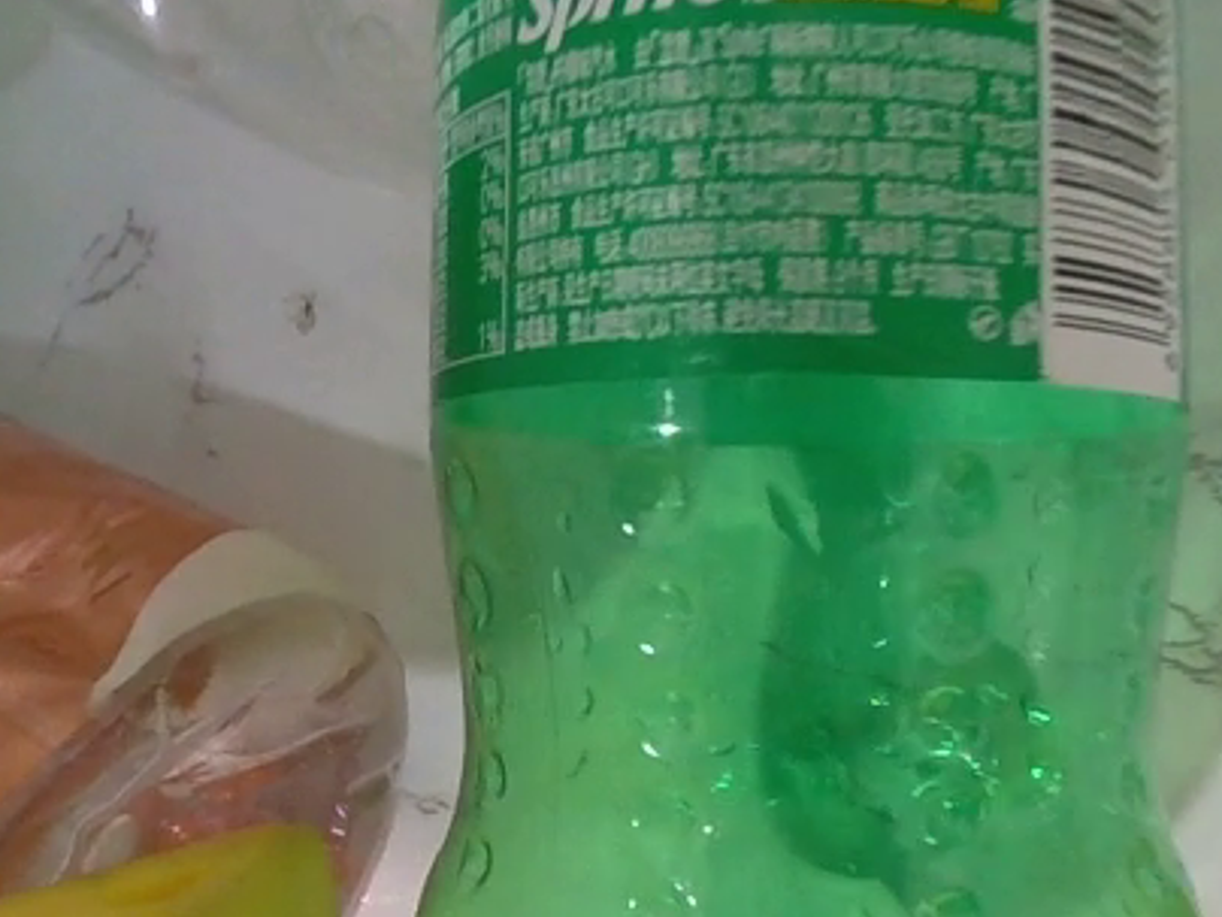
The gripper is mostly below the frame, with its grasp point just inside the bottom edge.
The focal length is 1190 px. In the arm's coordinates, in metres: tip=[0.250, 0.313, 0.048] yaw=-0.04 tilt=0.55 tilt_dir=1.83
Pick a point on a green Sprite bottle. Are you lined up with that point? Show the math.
Green Sprite bottle: pixel (800, 609)
Going straight down, the gripper lands at: (790, 896)
Offset right in the image ≈ 0.004 m
Offset up in the image ≈ 0.023 m
Image right, in the arm's axes = (cos(yaw), sin(yaw)) = (cos(-0.04), sin(-0.04)) = (0.999, -0.040)
Image up, in the arm's axes = (-sin(yaw), cos(yaw)) = (0.040, 0.999)
Move = offset right · image right + offset up · image up = 0.004 · (0.999, -0.040) + 0.023 · (0.040, 0.999) = (0.005, 0.023) m
Target = tip + move = (0.250, 0.313) + (0.005, 0.023) = (0.255, 0.336) m
Distance to move = √(0.005² + 0.023²) = 0.024 m
Lined up (within 0.02 m)? 0.024 ≥ 0.02, so no
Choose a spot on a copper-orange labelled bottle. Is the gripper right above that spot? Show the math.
Copper-orange labelled bottle: pixel (1, 609)
Going straight down, the gripper lands at: (790, 896)
Offset right in the image ≈ -0.055 m
Offset up in the image ≈ 0.023 m
Image right, in the arm's axes = (cos(yaw), sin(yaw)) = (cos(-0.04), sin(-0.04)) = (0.999, -0.040)
Image up, in the arm's axes = (-sin(yaw), cos(yaw)) = (0.040, 0.999)
Move = offset right · image right + offset up · image up = -0.055 · (0.999, -0.040) + 0.023 · (0.040, 0.999) = (-0.054, 0.025) m
Target = tip + move = (0.250, 0.313) + (-0.054, 0.025) = (0.196, 0.338) m
Distance to move = √((-0.054)² + 0.025²) = 0.060 m
Lined up (within 0.02 m)? 0.060 ≥ 0.02, so no
